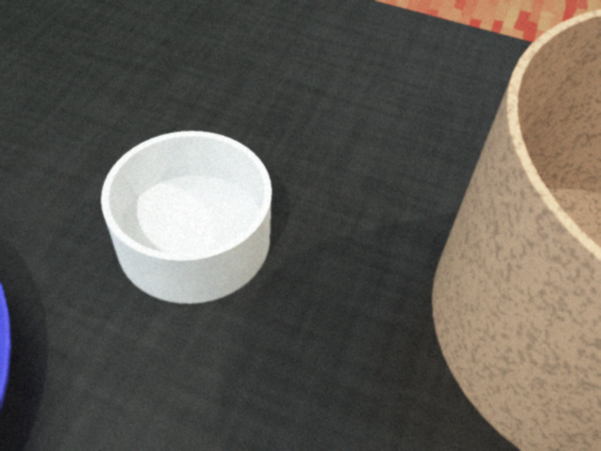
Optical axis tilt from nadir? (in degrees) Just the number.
37

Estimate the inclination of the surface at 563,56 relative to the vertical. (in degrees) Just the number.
0

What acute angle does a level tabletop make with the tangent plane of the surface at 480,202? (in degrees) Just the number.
90

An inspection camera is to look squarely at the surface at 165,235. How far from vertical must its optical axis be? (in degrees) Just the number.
0

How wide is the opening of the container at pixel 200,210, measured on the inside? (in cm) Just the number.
5.9

